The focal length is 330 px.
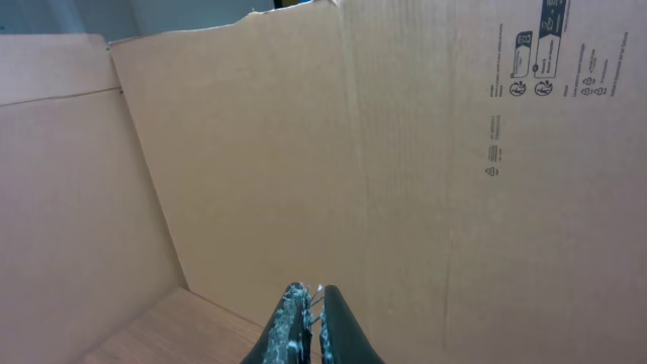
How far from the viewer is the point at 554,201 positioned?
381 mm

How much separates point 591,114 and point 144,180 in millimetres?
1054

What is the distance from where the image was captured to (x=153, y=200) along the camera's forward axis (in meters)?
1.028

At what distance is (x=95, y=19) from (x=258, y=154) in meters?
2.996

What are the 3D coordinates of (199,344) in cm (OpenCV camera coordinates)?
(-32.9, 44.6, 88.7)

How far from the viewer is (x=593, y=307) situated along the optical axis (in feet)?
1.324

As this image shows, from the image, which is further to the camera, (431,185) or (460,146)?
(431,185)

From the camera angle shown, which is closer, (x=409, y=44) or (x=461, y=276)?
(x=409, y=44)

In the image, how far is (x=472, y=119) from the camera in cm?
39.6

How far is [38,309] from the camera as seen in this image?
79.7cm

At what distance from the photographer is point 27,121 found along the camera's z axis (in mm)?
745

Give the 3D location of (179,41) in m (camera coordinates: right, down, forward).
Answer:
(-0.278, -0.273, 0.642)

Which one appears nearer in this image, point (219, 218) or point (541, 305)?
point (541, 305)

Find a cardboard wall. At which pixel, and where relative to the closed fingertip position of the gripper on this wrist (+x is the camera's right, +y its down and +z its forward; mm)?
(404,152), offset (119, -75, 369)

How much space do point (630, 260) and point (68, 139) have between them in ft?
3.589

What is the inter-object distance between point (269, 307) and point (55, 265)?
549 millimetres

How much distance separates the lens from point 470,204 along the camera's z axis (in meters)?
0.440

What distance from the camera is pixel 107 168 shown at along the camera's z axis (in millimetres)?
903
